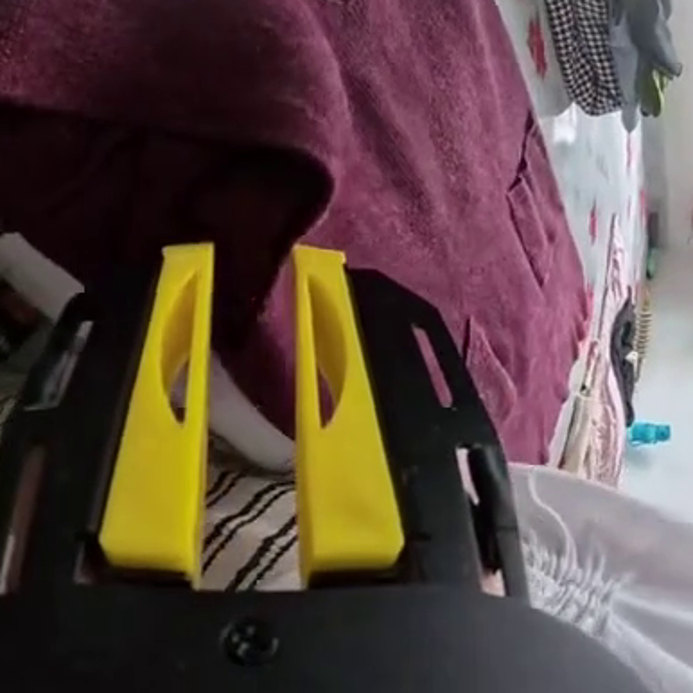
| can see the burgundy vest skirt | Yes. |
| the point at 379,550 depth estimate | 0.070 meters. |
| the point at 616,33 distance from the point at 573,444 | 0.821 meters. |
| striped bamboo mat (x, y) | Striped bamboo mat not found. |
